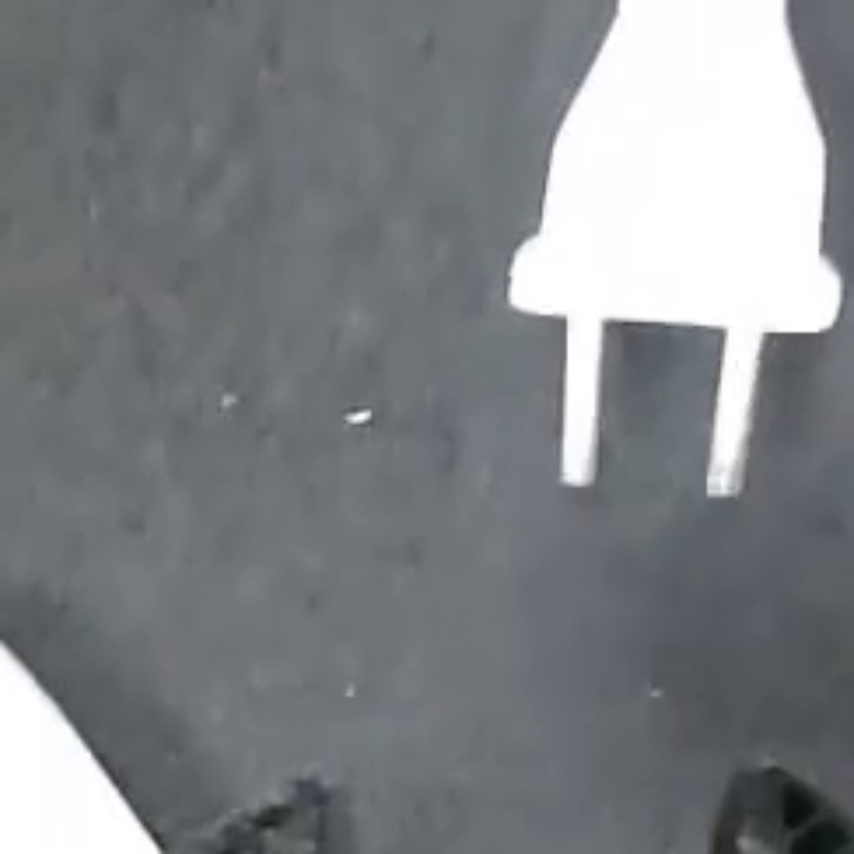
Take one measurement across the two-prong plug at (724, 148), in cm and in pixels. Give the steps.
Actual size ~ 2.1 cm
Edge pixels: (554, 148), (824, 148)
Size in pixels = 824 - 554 = 270 px
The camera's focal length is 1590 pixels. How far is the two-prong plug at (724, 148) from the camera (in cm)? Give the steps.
Depth = focal length * actual size / size in pixels = 1590 * 2.1 / 270 = 12.4 cm
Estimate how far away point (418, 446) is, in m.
0.14
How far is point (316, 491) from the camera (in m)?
0.14
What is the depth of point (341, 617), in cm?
14.8
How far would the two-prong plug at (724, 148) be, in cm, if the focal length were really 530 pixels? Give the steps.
Depth = focal length * actual size / size in pixels = 530 * 2.1 / 270 = 4.1 cm
